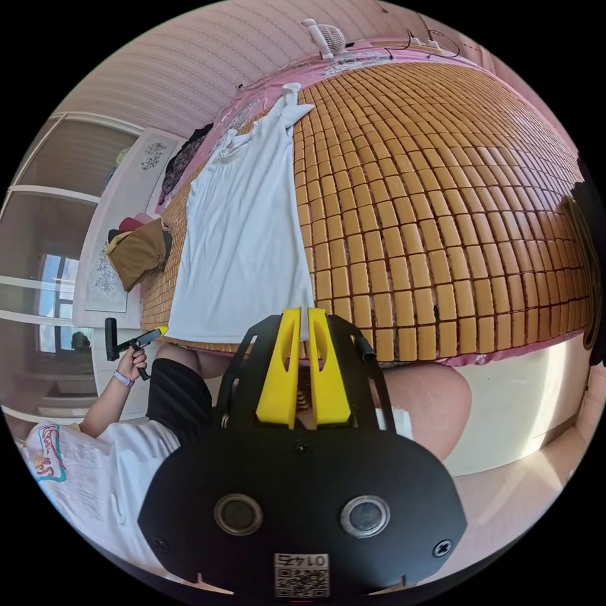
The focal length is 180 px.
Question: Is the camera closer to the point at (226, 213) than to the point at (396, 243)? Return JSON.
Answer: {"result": false}

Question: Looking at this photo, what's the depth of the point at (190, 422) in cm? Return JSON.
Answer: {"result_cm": 32.7}

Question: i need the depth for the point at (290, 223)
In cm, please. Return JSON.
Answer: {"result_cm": 24.2}

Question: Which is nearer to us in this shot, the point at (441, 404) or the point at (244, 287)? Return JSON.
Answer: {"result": "point at (441, 404)"}

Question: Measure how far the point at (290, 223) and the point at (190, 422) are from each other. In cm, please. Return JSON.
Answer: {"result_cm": 48.0}

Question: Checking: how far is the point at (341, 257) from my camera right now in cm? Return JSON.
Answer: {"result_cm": 20.3}

